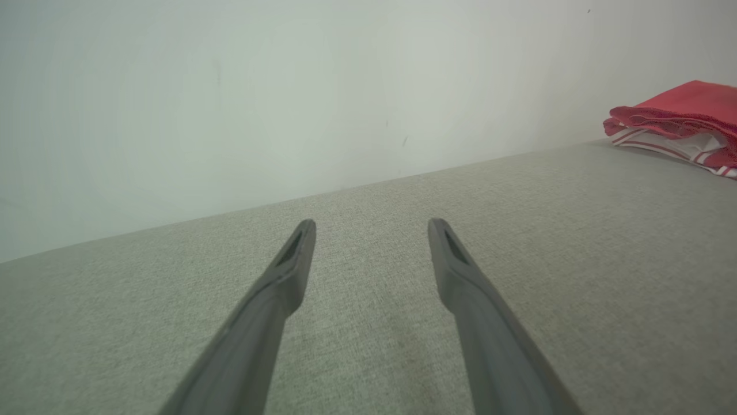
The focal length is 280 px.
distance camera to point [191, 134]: 15.3 in
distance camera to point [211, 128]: 15.5 in
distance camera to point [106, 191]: 15.0 in
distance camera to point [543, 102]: 22.2 in
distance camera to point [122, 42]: 12.6 in
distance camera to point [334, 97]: 17.0 in
